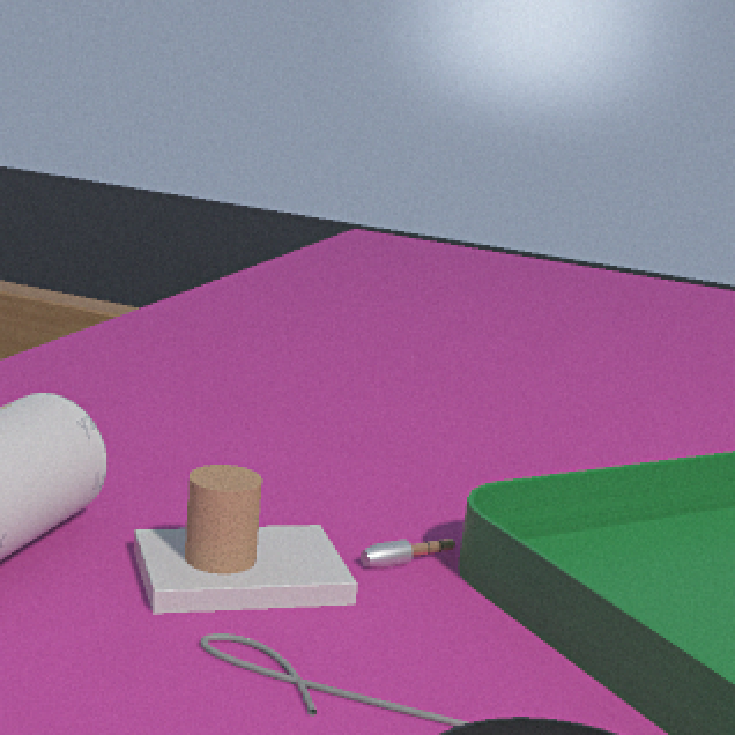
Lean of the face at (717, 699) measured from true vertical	0°
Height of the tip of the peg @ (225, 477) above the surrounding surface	4 centimeters
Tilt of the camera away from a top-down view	74°
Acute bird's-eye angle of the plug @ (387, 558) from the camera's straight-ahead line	56°
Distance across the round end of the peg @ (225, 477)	3 centimeters
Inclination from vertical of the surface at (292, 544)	90°
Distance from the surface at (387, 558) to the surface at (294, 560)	5 centimeters
